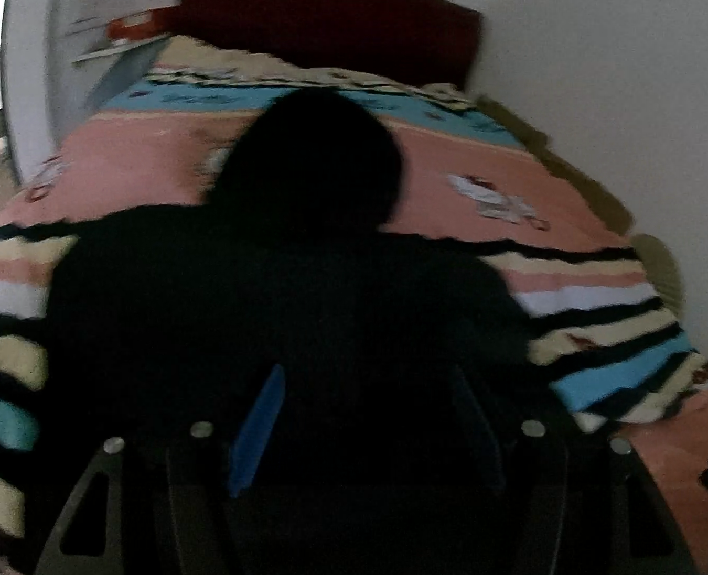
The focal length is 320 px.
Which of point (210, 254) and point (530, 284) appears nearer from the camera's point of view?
point (210, 254)

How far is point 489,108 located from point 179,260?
4.990 ft

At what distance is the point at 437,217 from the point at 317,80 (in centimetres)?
91.2

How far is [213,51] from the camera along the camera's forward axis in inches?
38.96

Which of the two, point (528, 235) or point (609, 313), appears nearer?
point (609, 313)

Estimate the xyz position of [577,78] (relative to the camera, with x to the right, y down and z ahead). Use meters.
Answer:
(0.782, -0.740, 0.750)

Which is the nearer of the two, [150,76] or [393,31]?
[150,76]

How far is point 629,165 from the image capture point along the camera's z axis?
0.64 meters

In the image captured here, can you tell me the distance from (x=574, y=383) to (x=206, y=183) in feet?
1.97

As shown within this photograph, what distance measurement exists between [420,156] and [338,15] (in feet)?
3.08

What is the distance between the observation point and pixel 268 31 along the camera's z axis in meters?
1.03

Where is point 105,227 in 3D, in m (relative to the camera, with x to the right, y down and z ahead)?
(-0.275, -0.064, 0.272)

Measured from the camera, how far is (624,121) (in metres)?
0.62

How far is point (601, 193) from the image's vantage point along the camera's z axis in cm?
74.8

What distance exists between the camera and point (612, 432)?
0.907 feet

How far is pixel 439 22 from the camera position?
3.697 ft

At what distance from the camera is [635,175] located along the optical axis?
0.62 meters

